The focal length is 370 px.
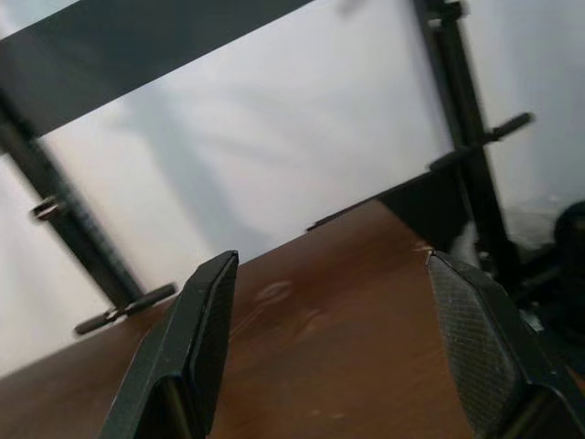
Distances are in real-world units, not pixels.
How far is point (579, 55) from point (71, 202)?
1160 mm

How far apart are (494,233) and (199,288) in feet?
2.914

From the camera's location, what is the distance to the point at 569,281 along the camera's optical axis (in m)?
0.815

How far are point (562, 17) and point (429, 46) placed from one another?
0.409m

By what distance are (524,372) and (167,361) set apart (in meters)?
0.064

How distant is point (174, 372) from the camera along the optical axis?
0.214 ft

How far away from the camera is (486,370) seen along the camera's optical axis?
75 millimetres

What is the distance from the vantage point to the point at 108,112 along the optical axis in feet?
2.640

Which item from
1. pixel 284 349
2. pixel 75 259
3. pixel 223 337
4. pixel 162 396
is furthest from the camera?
pixel 75 259

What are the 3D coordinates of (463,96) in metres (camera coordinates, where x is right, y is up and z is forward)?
(0.330, 0.224, 0.702)

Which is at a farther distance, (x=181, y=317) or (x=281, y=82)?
(x=281, y=82)

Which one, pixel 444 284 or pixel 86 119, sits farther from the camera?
pixel 86 119

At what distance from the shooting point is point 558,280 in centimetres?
85.9

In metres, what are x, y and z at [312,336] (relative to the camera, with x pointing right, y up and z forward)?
(0.018, -0.104, 0.314)

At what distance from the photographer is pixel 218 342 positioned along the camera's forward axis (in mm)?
83

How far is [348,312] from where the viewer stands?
12.61 inches

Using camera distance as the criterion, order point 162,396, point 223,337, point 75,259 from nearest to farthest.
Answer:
1. point 162,396
2. point 223,337
3. point 75,259

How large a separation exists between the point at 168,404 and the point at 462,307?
2.64 inches

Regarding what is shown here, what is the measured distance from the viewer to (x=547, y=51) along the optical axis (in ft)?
2.808

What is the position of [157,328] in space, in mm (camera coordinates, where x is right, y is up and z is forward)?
(-28, -24, 77)

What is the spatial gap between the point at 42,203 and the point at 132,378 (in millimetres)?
737

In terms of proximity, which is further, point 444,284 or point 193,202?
point 193,202

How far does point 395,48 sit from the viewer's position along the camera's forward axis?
823 mm
